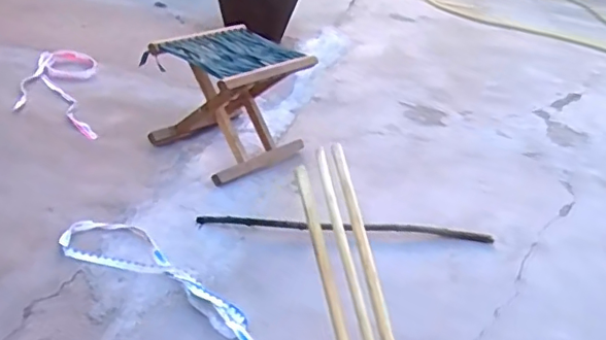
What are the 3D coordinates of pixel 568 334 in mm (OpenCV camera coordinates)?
(481, 298, 1071)

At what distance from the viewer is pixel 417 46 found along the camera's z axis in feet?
7.547

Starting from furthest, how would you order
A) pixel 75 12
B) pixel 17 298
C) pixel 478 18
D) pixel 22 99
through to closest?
pixel 478 18, pixel 75 12, pixel 22 99, pixel 17 298

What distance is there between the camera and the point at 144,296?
1050mm

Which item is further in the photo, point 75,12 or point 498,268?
point 75,12

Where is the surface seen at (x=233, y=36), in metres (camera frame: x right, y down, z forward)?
(-0.168, -0.322, 1.425)

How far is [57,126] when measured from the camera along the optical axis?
147.3 centimetres

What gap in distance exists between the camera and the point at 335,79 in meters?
1.933

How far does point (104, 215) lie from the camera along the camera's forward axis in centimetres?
121.0

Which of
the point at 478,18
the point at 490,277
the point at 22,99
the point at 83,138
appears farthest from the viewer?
the point at 478,18

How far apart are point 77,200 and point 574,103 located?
1.598m

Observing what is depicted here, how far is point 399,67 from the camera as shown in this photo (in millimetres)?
2093

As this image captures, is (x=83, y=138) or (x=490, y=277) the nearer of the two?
(x=490, y=277)

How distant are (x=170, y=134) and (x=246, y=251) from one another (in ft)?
1.428

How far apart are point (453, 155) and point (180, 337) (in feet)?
3.094

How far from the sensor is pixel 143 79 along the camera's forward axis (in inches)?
67.08

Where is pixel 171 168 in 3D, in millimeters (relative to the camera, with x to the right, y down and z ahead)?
(-303, -4, 1361)

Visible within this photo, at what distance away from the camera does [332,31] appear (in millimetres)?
2297

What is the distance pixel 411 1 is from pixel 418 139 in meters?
1.259

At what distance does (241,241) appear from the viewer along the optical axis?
3.997ft

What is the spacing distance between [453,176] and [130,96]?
2.966 feet

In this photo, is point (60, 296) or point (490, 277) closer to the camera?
point (60, 296)

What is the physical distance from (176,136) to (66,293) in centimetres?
54.4
